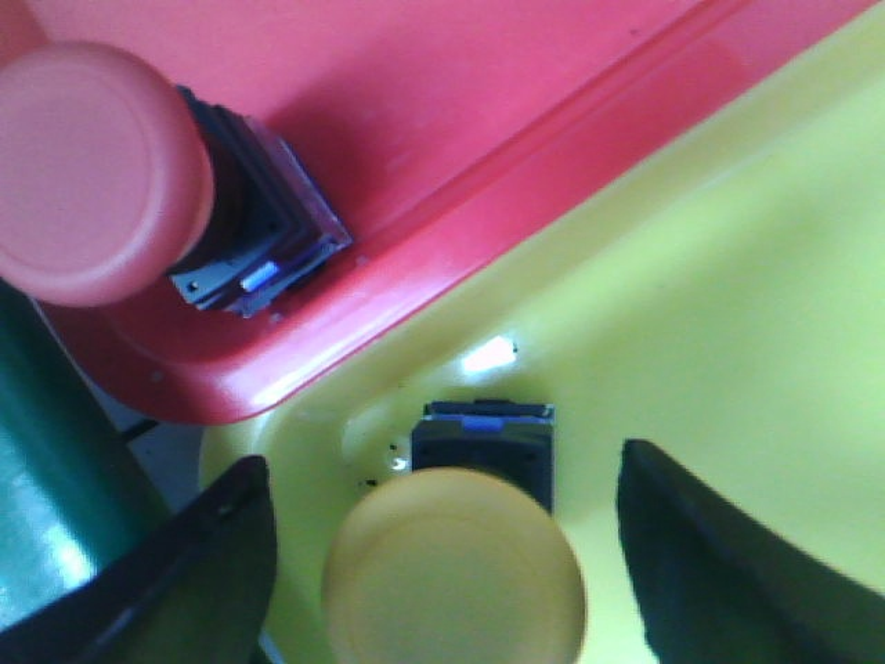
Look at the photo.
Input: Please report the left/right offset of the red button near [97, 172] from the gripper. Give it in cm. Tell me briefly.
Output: Just about 5.1 cm to the left.
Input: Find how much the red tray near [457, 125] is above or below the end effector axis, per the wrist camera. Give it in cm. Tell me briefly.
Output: Just 5.6 cm up.
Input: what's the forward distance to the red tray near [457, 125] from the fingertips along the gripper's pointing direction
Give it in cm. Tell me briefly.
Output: About 7.5 cm along the axis.
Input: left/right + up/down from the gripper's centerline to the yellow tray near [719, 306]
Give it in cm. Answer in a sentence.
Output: Correction is 6.3 cm to the right and 1.6 cm up.
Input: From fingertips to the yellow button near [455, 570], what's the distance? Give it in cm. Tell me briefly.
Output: 2.2 cm in a straight line.
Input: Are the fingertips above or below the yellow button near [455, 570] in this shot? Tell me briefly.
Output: The fingertips appear above the yellow button near [455, 570] in the shot.
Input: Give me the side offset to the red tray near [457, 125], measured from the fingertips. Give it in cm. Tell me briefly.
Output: Roughly 0.1 cm to the right.
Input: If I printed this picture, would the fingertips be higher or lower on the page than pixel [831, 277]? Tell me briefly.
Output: In the picture, the fingertips appear lower than pixel [831, 277].
